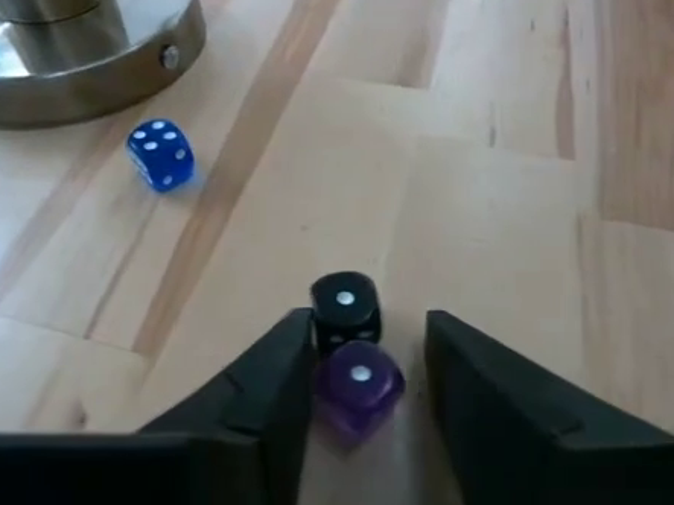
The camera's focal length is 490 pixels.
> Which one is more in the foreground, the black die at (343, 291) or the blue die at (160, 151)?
the black die
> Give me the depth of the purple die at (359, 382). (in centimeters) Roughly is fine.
~9 cm
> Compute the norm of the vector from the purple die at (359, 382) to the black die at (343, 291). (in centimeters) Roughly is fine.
~2 cm
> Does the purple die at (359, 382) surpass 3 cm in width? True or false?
false
